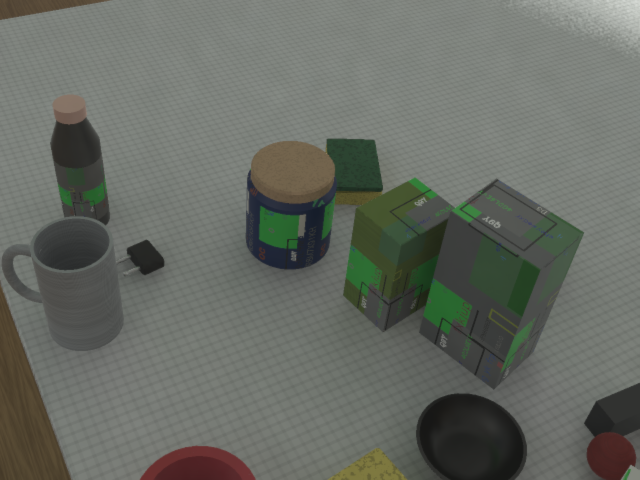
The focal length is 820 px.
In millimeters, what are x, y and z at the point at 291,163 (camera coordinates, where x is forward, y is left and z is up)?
(800, 28, 75)

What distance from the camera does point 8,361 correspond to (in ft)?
5.107

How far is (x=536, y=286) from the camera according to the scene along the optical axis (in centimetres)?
66.1

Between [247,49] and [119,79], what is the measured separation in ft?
0.611

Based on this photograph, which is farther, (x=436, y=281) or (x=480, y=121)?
(x=480, y=121)

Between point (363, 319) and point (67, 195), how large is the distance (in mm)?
324

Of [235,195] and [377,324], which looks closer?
[377,324]

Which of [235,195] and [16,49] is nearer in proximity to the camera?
[235,195]

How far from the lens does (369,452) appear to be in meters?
0.673

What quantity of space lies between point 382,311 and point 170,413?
21.8 cm

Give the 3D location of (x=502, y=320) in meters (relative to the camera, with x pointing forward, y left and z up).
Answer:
(0.702, -0.157, -0.069)

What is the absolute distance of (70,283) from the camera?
2.252 ft

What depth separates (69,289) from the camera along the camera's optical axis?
69.1 cm

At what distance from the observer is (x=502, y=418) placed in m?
0.710

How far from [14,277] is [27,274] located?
0.232 feet

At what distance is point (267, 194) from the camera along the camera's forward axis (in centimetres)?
77.9

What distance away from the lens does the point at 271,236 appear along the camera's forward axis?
31.83 inches

